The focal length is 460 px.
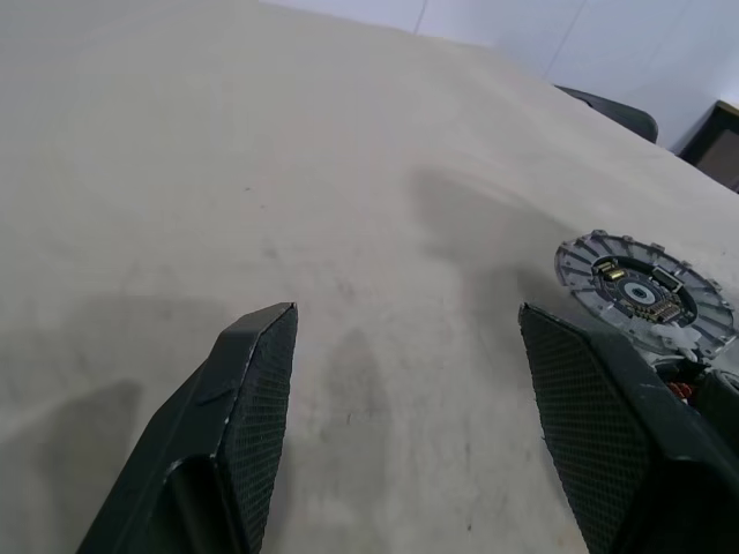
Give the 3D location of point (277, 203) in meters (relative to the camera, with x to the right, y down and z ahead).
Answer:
(-0.041, -0.034, 0.202)

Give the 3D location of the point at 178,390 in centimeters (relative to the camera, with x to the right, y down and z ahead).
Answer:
(-2.9, 1.7, 7.0)

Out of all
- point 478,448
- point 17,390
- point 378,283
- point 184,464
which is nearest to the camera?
point 184,464

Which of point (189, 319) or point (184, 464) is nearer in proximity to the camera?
point (184, 464)

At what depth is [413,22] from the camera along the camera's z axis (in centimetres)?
65.4

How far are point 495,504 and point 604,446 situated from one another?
0.068 m

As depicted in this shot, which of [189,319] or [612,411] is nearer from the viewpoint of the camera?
[612,411]

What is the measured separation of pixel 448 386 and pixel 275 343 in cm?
7.6

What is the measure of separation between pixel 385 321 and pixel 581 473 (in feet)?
0.319

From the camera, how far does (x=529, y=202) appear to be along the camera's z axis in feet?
0.928

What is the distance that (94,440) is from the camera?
0.354ft

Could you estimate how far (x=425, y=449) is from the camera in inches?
5.20

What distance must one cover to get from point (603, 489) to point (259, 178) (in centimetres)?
18.7

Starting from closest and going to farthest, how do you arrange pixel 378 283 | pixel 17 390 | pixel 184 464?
pixel 184 464 < pixel 17 390 < pixel 378 283

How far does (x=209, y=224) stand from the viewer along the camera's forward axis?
0.178 meters

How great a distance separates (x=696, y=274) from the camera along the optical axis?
0.645 ft

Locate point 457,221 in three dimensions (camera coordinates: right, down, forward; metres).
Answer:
(0.046, -0.031, 0.239)

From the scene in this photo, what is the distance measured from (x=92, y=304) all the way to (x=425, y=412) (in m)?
0.106

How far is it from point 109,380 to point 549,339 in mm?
110

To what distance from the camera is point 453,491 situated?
0.125m

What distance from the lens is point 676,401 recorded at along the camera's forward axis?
64mm

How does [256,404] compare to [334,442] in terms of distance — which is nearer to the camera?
[256,404]

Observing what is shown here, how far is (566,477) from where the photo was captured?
0.085 meters
